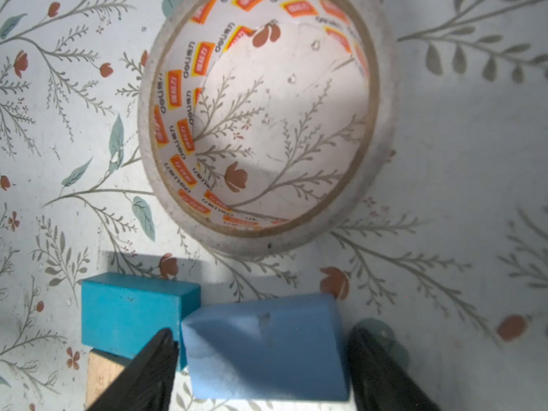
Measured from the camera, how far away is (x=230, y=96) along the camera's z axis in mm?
114

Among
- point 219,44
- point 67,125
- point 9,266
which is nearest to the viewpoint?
point 219,44

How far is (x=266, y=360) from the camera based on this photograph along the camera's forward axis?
3.55 inches

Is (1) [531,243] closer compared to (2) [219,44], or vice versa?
(1) [531,243]

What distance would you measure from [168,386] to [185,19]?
0.119m

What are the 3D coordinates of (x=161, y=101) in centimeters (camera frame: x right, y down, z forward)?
(-4.4, -3.8, 10.2)

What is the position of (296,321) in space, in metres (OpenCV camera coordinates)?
(0.007, 0.034, 0.088)

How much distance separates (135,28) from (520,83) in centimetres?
16.3

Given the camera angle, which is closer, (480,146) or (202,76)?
(480,146)

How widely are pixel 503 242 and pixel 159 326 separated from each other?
128 mm

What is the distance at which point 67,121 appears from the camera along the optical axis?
15.1 cm

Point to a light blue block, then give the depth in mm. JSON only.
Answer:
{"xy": [264, 353], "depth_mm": 90}

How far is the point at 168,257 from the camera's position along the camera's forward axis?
0.426 ft

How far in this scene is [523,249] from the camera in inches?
3.29

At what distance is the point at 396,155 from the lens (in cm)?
9.4

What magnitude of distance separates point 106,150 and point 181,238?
65 millimetres

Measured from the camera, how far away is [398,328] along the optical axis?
0.097 m

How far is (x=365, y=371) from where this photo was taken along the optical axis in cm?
8.6
